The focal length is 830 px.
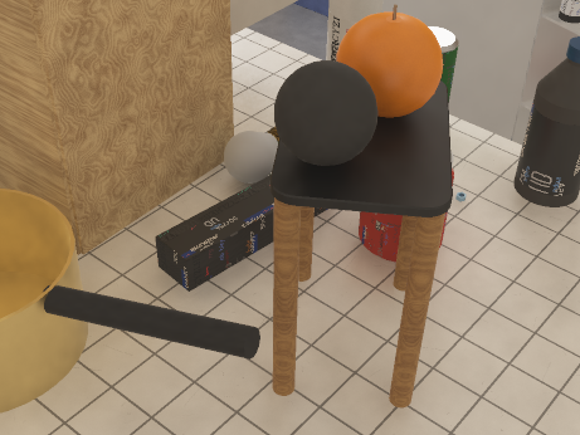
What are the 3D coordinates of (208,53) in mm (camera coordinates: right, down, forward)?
(-79, -158, 813)

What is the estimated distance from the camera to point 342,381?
26.50 inches

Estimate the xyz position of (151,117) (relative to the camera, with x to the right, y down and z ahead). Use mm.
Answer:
(-129, -93, 785)

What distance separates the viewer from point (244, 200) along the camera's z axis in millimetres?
794

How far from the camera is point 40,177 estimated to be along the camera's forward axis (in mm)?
756

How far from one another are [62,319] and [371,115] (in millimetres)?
294

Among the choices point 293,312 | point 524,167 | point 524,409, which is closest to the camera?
point 293,312

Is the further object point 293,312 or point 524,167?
point 524,167

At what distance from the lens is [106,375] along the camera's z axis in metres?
0.674

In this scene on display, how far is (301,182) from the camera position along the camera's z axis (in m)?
0.534

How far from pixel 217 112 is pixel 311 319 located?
0.846 ft

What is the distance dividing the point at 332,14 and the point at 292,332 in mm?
444

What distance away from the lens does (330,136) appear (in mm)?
508

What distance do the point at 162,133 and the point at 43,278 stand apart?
176 mm

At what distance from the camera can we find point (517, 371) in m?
0.684

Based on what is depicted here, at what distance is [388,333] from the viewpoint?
2.346ft
